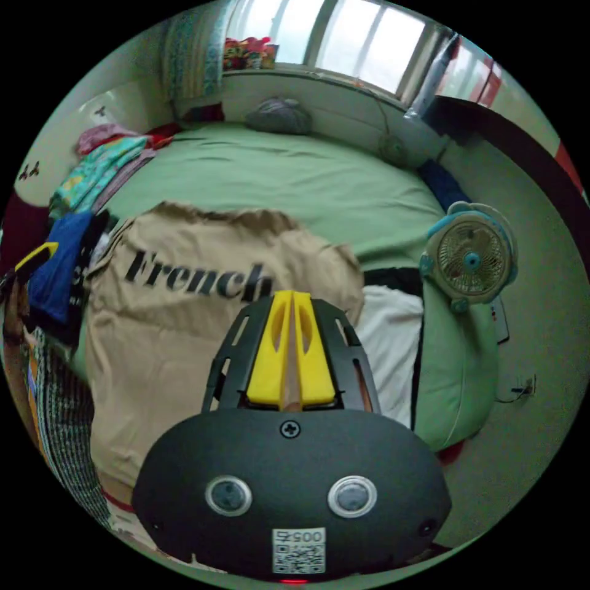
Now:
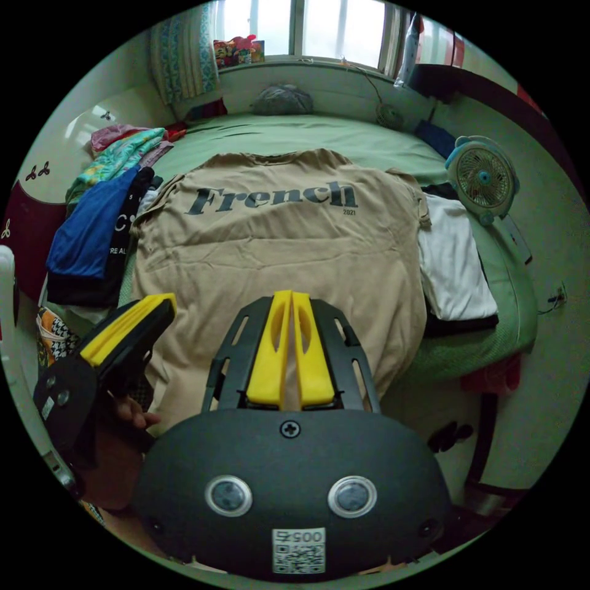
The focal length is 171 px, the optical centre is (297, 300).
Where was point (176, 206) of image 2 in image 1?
[117, 266]
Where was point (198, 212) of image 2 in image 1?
[131, 281]
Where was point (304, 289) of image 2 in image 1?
[191, 392]
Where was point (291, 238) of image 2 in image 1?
[192, 337]
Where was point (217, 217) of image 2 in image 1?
[143, 292]
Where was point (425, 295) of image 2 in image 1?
hidden
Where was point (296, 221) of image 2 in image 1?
[200, 319]
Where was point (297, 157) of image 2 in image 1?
[236, 219]
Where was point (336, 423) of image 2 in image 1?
on the gripper
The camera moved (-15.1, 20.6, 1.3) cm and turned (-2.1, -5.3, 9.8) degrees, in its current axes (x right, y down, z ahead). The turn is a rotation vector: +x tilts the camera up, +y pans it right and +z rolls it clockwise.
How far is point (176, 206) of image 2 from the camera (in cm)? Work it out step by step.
Same point in image 1: (117, 266)
Lens distortion: too large to triangulate
Depth ≈ 32.2 cm
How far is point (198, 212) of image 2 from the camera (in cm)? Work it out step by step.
Same point in image 1: (131, 281)
Lens distortion: too large to triangulate
Depth ≈ 32.0 cm
